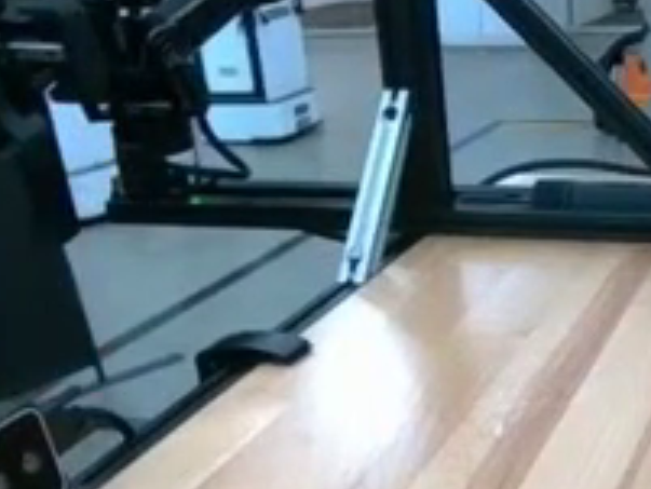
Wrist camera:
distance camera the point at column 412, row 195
The point at column 412, row 195 sits about 0.846 metres away.
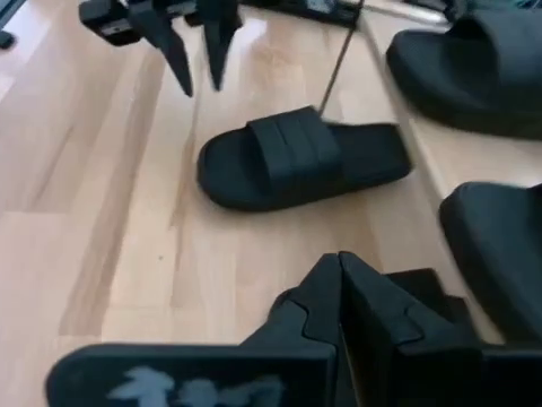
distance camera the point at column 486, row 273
The point at column 486, row 273 sits about 0.159 metres away.
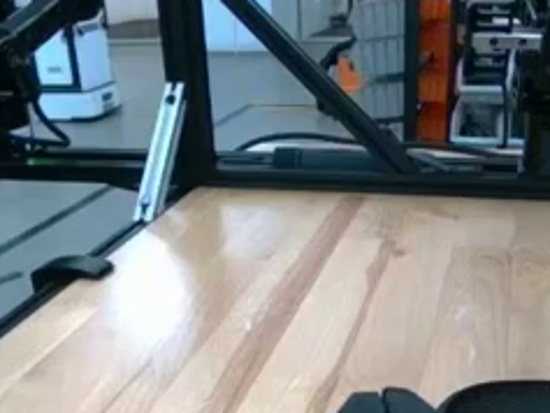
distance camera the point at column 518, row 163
The point at column 518, row 163 sits about 0.791 metres away.
